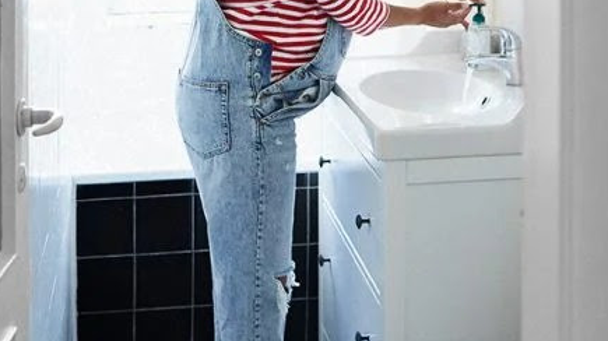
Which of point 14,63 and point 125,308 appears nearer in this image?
point 14,63

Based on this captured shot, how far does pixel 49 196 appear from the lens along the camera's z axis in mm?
2455

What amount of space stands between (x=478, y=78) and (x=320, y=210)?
57 centimetres

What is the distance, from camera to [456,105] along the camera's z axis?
9.75ft

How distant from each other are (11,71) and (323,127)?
1616mm

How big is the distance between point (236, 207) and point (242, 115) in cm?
19

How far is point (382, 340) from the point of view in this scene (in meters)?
2.35

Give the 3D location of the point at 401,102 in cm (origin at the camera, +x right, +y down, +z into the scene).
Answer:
(24, -16, 298)

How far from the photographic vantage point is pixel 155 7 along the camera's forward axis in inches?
135

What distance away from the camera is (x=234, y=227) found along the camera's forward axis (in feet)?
8.29

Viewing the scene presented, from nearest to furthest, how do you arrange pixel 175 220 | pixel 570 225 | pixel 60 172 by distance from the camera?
pixel 570 225 < pixel 60 172 < pixel 175 220

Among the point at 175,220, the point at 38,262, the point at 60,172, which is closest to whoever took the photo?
the point at 38,262

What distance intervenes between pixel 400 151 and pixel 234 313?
57 cm

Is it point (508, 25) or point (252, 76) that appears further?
point (508, 25)

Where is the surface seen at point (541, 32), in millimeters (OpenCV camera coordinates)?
(210, -122, 1082)

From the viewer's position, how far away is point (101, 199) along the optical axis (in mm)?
3315

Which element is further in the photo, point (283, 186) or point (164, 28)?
point (164, 28)

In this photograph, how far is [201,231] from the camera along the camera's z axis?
11.1ft

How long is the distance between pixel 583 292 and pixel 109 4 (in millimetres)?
2525

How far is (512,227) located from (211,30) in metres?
0.71

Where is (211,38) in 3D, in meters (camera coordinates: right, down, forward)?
(-0.18, -0.26, 2.47)

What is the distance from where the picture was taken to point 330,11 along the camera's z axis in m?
2.45

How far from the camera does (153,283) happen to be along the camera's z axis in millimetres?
3398
